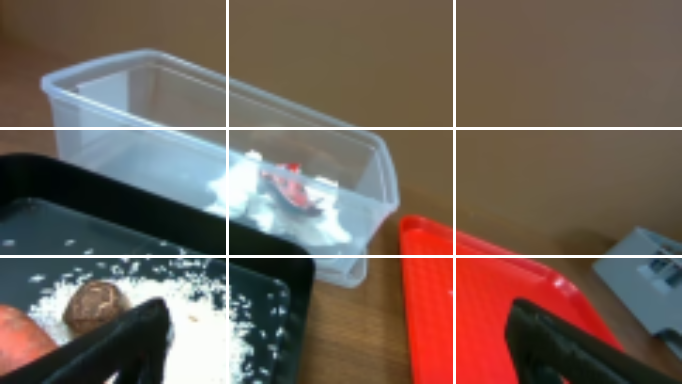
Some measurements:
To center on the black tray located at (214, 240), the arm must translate left.
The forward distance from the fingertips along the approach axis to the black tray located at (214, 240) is 0.192 metres.
